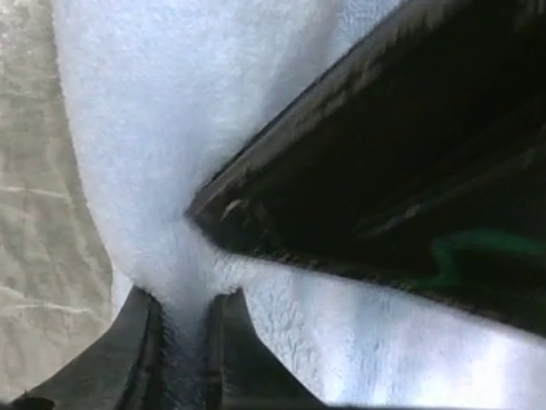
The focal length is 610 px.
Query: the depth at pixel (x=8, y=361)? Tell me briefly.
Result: The depth of pixel (x=8, y=361) is 6.6 inches.
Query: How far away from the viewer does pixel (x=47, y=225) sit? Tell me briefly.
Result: Pixel (x=47, y=225) is at a depth of 6.4 inches.
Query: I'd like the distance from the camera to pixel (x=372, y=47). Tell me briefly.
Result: Seen from the camera, pixel (x=372, y=47) lies at a depth of 3.3 inches.
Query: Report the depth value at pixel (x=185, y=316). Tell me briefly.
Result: From where the picture was taken, pixel (x=185, y=316) is about 5.2 inches away.
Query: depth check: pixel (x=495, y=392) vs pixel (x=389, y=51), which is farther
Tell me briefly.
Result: Comparing pixel (x=495, y=392) with pixel (x=389, y=51), the object at greater depth is pixel (x=495, y=392).
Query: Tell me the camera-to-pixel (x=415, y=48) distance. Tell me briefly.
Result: From where the picture was taken, pixel (x=415, y=48) is about 3.3 inches away.
